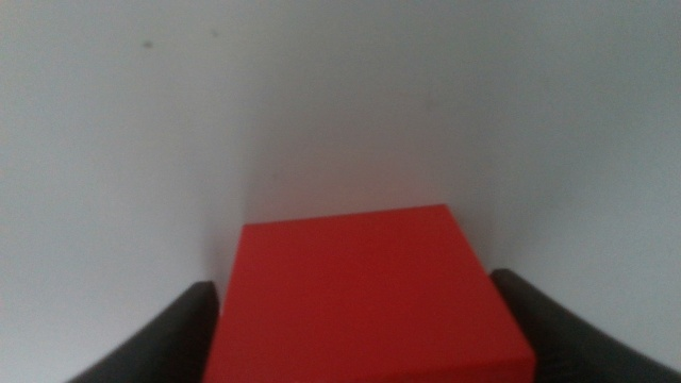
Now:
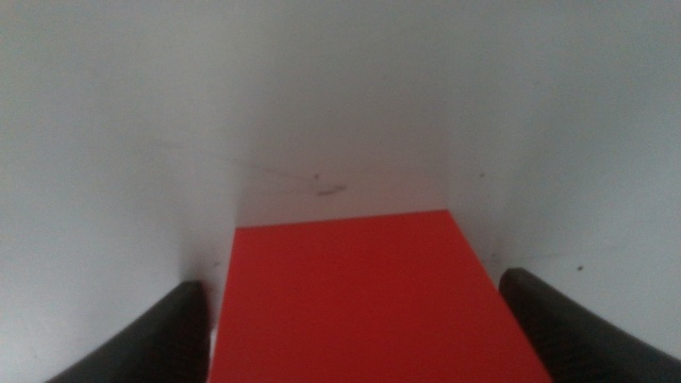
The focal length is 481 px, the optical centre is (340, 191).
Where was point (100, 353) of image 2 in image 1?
on the gripper
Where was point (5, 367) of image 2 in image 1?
out of view
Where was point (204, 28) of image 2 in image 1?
out of view
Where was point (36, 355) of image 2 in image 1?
out of view
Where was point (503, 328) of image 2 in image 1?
on the gripper
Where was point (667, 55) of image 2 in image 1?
out of view
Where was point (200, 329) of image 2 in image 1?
on the gripper
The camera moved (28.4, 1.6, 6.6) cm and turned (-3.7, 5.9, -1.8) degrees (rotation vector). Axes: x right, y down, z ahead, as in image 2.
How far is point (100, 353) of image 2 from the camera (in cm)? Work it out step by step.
Same point in image 1: it moves with the camera, so can't triangulate
Estimated depth ≈ 8.5 cm
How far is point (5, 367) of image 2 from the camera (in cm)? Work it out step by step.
Same point in image 1: out of view, so can't triangulate
Estimated depth ≈ 12.1 cm
